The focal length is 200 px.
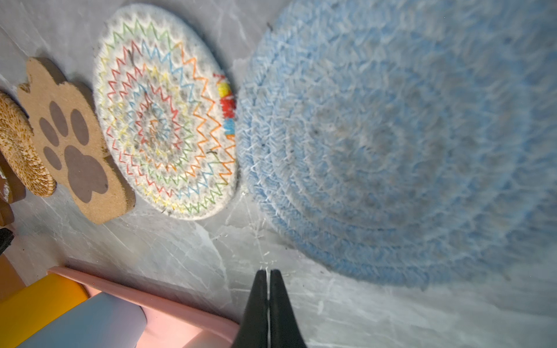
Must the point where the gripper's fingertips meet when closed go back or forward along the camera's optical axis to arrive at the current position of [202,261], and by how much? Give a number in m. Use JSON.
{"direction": "forward", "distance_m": 0.047}

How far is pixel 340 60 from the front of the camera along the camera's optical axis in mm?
62

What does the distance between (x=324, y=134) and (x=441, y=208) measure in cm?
4.5

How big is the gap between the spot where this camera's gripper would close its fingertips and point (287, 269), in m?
0.020

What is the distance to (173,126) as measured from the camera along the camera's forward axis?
0.337 ft

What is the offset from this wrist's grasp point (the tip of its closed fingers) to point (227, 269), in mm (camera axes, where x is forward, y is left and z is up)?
(38, 29, -14)

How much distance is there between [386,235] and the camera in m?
0.076

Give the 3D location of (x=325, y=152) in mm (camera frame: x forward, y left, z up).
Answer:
(74, -20, 6)

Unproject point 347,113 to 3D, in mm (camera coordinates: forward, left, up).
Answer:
(66, -26, 18)

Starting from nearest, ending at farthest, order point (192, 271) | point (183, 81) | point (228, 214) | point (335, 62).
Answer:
point (335, 62) → point (183, 81) → point (228, 214) → point (192, 271)

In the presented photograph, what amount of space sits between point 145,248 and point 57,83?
0.130 m

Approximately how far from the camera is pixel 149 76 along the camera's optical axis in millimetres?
98

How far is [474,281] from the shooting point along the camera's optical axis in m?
0.074

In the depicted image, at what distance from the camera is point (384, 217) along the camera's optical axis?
2.90 inches

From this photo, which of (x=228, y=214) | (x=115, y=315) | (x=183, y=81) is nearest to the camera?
(x=183, y=81)

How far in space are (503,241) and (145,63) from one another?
0.156 m

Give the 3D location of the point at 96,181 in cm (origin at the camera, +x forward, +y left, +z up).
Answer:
(15.2, 13.7, -1.0)

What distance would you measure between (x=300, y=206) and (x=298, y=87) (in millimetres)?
46

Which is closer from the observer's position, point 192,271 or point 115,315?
point 192,271

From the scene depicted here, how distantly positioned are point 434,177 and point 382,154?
0.66 inches

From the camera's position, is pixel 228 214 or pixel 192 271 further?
pixel 192 271

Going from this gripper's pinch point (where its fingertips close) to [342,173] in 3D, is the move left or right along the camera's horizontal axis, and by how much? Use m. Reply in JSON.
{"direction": "right", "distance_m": 0.028}

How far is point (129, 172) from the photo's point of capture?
0.431ft

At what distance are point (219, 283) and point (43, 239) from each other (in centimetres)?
34.3

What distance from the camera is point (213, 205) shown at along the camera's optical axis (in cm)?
11.0

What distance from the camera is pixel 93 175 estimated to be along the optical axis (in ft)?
0.497

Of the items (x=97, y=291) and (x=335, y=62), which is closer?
(x=335, y=62)
